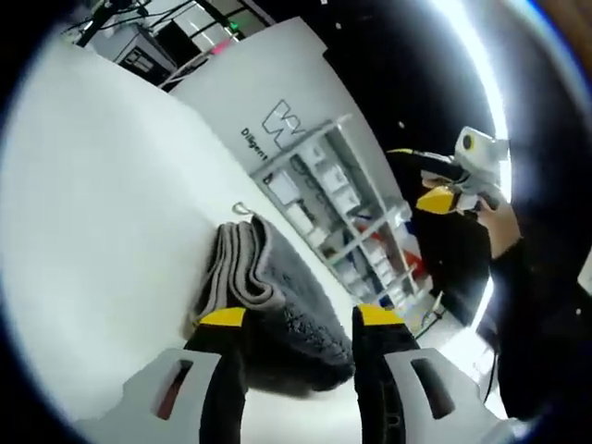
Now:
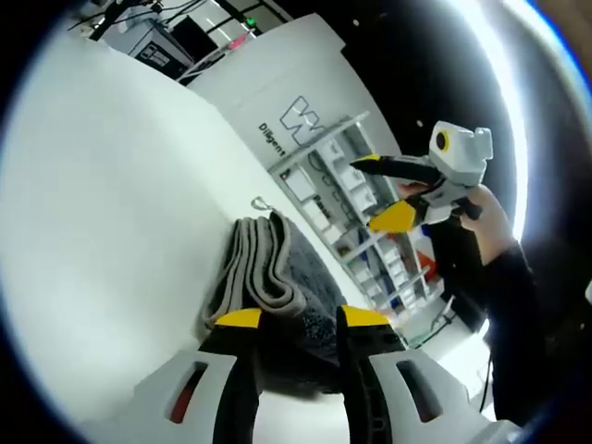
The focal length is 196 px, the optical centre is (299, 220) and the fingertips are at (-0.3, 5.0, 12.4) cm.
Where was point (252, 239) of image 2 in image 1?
[235, 242]
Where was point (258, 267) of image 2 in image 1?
[241, 269]
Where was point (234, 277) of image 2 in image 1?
[218, 278]
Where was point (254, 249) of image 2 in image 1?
[237, 252]
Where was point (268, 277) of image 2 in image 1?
[249, 278]
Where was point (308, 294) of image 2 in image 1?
[288, 292]
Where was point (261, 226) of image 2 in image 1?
[243, 230]
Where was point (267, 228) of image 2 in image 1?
[249, 232]
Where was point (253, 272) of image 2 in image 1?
[236, 273]
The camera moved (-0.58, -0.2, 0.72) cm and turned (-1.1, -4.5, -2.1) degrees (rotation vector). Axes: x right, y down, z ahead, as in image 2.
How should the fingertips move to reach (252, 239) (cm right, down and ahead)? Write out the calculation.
Match in image 1: (235, 242)
Lens distortion: small
Corrected for the turn = (235, 242) rotated by (1.1, 4.5, 2.1) degrees = (251, 236)
Parallax in y = 236 - 239 = -3 px, too small to triangulate
Depth by eye: about 18.4 cm
Right of the camera = (x - centre x) * depth / focal length = (252 - 299) * 18.4 / 196 = -4.4 cm
Down from the camera = (y - centre y) * depth / focal length = (239 - 220) * 18.4 / 196 = 1.8 cm
Offset = (right, down, depth) - fingertips = (-4.4, 1.8, 18.4) - (-0.3, 5.0, 12.4) = (-4.1, -3.2, 6.0) cm
If I closed now, would that point be between the fingertips? no
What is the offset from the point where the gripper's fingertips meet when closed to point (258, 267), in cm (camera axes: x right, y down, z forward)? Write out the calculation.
Match in image 1: (241, 269)
Lens distortion: small
Corrected for the turn = (241, 269) rotated by (1.1, 4.5, 2.1) degrees = (256, 262)
Parallax in y = 262 - 267 = -5 px, too small to triangulate
Depth by eye: about 14.7 cm
Right of the camera = (x - centre x) * depth / focal length = (258 - 299) * 14.7 / 196 = -3.1 cm
Down from the camera = (y - centre y) * depth / focal length = (267 - 220) * 14.7 / 196 = 3.5 cm
Offset = (right, down, depth) - fingertips = (-3.1, 3.5, 14.7) - (-0.3, 5.0, 12.4) = (-2.8, -1.5, 2.3) cm
If I closed now, would that point be between the fingertips? no
